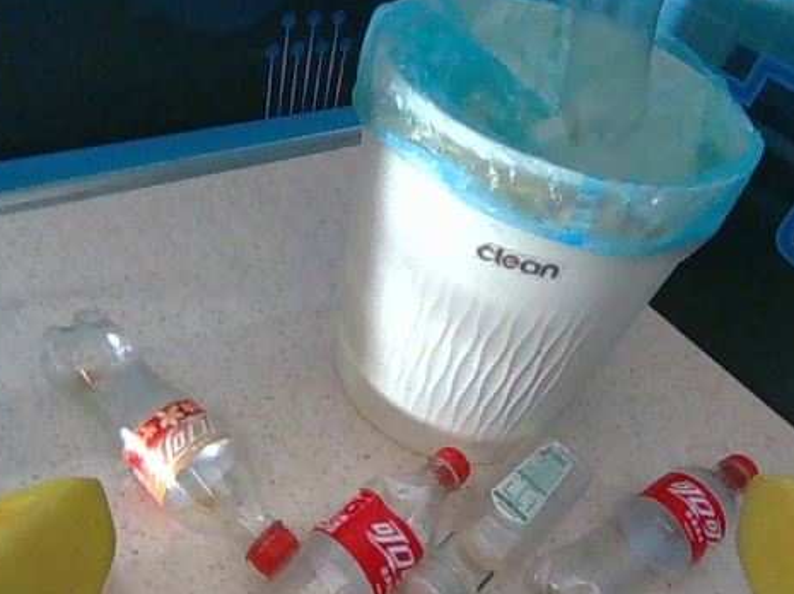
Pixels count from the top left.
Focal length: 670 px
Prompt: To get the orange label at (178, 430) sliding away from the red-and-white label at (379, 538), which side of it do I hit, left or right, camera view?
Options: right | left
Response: right

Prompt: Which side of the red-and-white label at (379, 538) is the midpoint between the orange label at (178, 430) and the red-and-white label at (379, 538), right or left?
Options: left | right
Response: left

